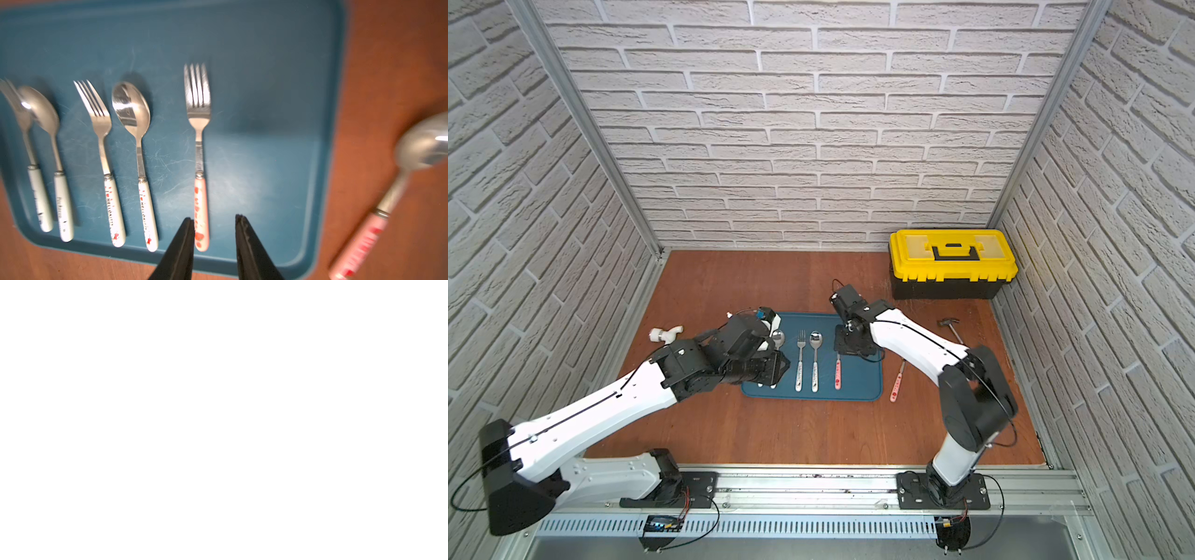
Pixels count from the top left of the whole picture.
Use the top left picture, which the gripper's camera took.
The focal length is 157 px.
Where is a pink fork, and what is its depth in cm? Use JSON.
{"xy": [198, 135], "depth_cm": 16.0}
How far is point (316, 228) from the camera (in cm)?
15.8
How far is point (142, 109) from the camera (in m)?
0.153
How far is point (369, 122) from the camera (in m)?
0.143
